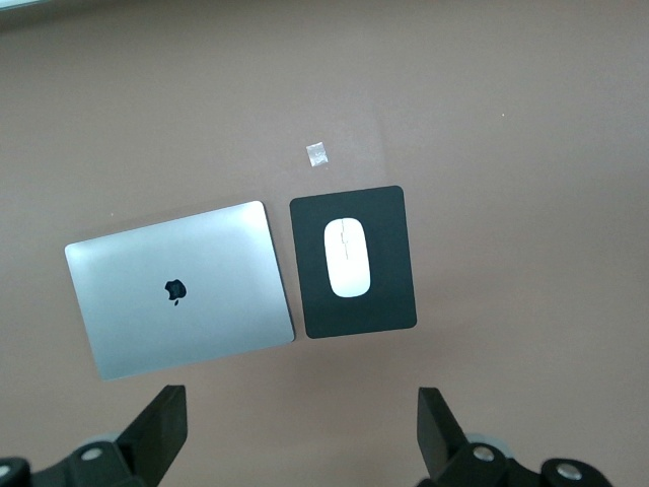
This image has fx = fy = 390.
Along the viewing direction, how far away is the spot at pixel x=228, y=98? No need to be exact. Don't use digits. fifty-six centimetres
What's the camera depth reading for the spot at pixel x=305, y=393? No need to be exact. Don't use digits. fifty-nine centimetres
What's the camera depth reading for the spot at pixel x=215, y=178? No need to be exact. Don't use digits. fifty-seven centimetres
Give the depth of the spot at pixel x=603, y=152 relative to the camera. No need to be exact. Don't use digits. fifty-four centimetres
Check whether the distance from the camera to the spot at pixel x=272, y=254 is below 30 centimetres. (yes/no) no
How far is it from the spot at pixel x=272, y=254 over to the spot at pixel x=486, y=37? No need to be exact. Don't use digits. forty-two centimetres
